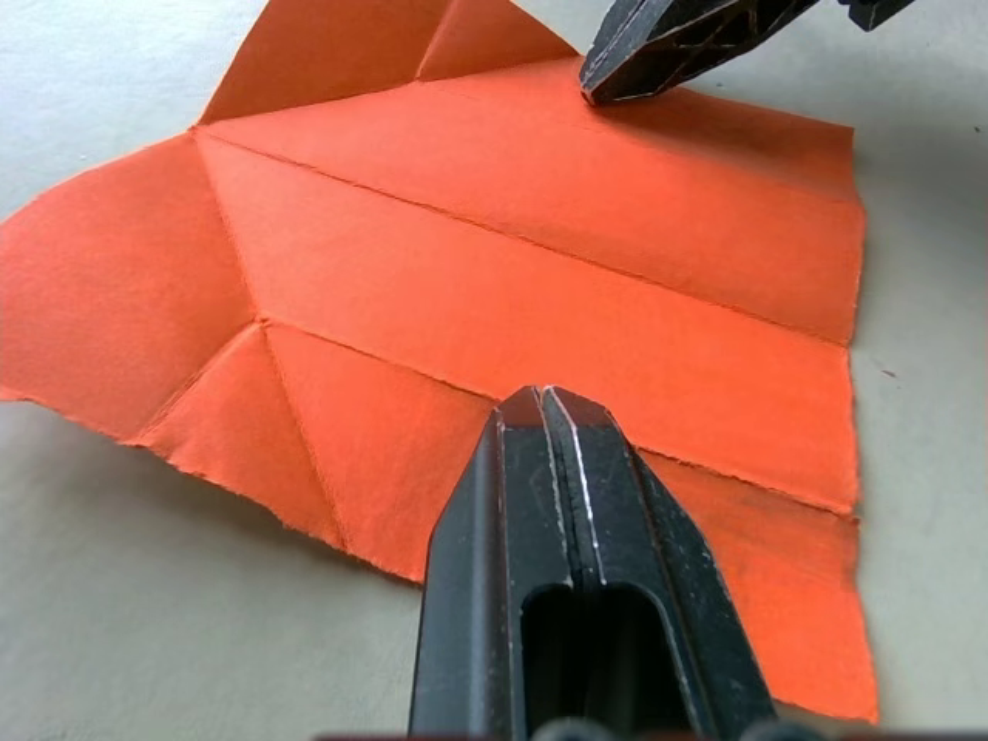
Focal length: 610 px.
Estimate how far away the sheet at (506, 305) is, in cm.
10.9
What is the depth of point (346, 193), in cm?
12.3
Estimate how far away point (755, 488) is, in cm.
9.6
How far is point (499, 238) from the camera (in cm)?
12.2
